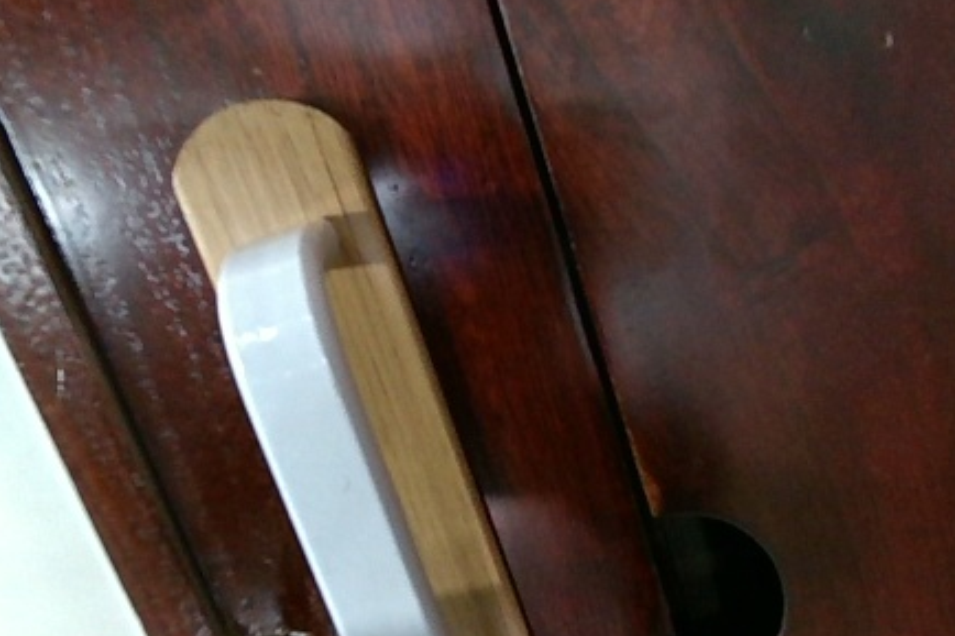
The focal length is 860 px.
### Hey, can you tell whether the gripper is left or right of the handle in this picture?
Right

### If the gripper's fingertips can go 6.8 centimeters, is the strip too far away to reach in a straight line?
No

